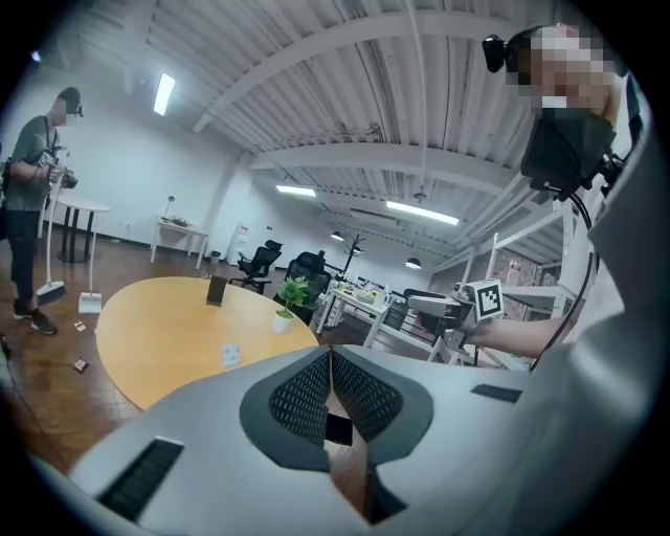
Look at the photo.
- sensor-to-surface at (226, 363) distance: 42 cm
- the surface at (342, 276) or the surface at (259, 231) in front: The surface at (342, 276)
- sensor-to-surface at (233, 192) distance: 343 cm
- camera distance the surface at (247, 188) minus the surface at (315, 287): 209 cm
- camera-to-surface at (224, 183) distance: 329 cm
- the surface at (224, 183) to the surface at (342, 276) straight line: 370 cm
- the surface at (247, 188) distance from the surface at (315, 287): 372 cm
